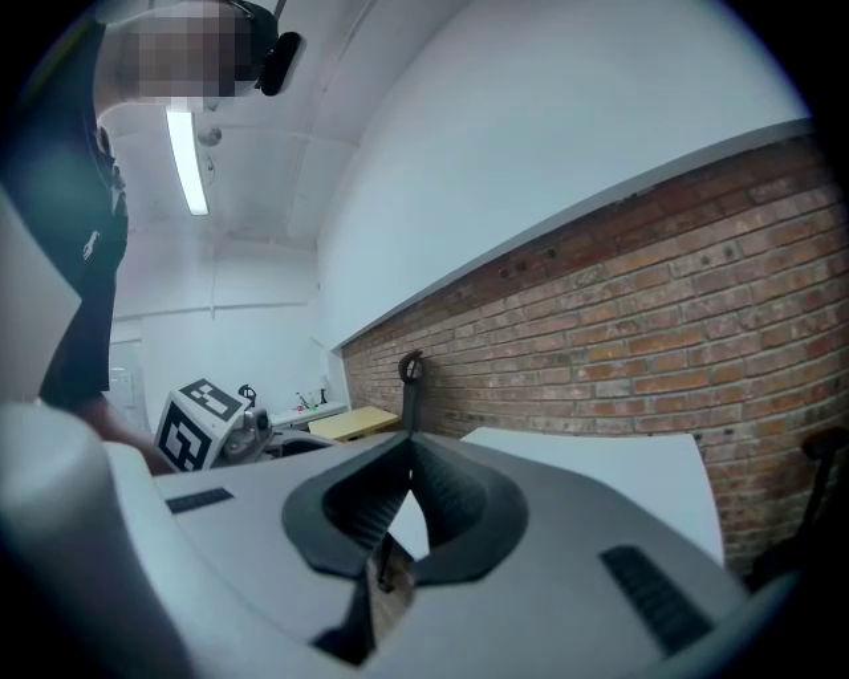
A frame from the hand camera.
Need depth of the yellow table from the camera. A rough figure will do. ~1368 mm
